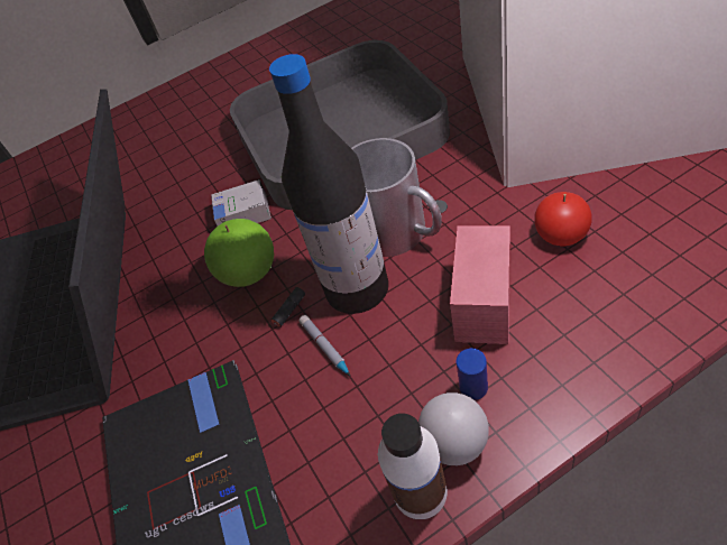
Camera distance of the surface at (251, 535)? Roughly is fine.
57 cm

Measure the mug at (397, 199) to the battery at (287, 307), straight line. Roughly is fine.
18 cm

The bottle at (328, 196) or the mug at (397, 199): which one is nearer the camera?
the bottle

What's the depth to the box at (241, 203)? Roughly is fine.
82 cm

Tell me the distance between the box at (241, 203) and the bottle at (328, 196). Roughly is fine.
28 cm

